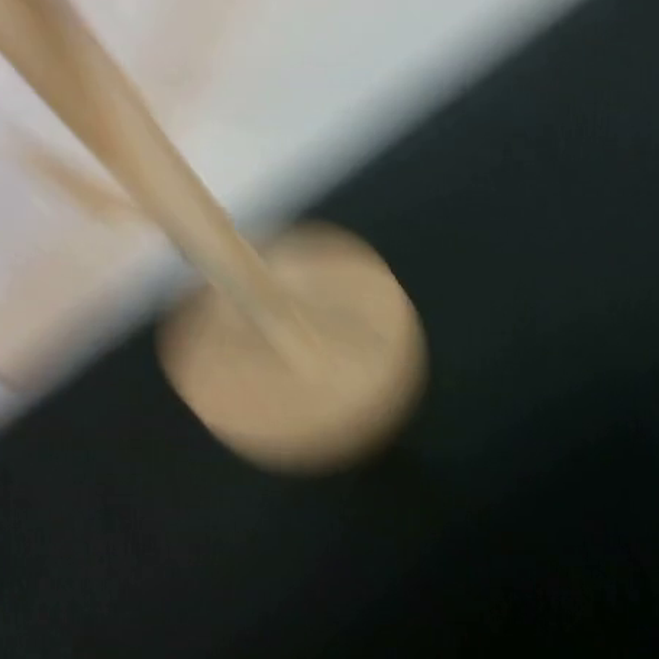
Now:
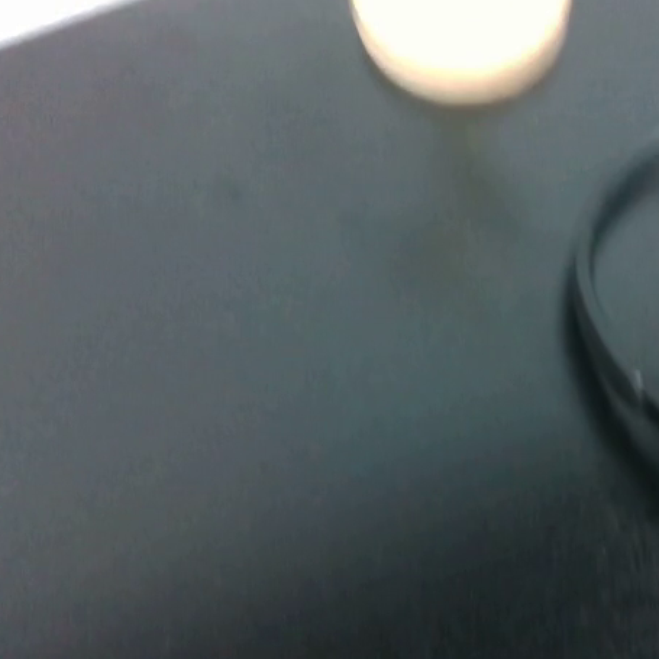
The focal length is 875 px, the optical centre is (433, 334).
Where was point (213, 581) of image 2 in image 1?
out of view
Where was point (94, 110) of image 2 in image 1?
out of view
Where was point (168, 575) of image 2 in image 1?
out of view
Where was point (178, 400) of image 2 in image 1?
out of view
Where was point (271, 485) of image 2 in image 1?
out of view
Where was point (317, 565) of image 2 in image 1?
out of view
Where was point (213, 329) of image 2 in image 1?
out of view
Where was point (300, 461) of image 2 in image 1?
out of view
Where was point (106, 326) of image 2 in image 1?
out of view
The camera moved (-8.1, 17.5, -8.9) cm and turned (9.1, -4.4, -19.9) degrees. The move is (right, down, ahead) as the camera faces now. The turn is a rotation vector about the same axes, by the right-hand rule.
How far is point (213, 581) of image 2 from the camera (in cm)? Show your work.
Same point in image 1: out of view, so can't triangulate
Depth by eye ~ 33.0 cm
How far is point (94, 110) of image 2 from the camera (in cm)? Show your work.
Same point in image 1: out of view, so can't triangulate
Depth by eye ~ 45.4 cm
